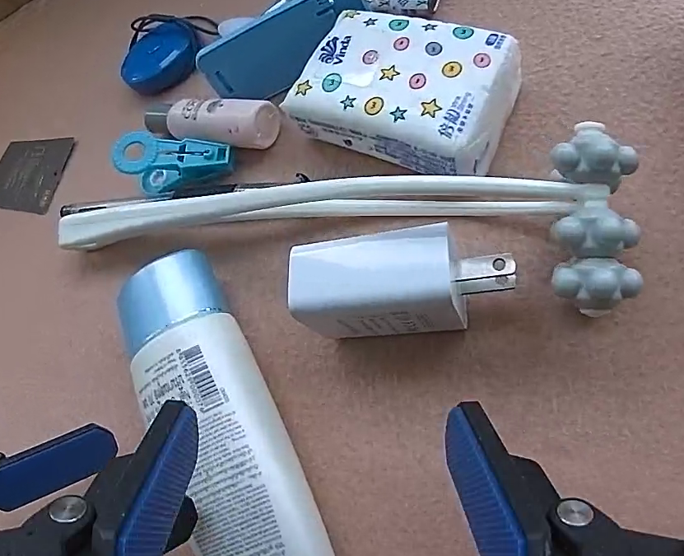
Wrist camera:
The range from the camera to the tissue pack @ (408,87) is 0.16 m.
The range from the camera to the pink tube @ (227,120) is 0.20 m.
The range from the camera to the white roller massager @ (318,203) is 0.17 m.
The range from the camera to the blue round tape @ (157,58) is 0.24 m.
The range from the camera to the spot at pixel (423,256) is 0.13 m.
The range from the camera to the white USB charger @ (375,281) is 0.13 m.
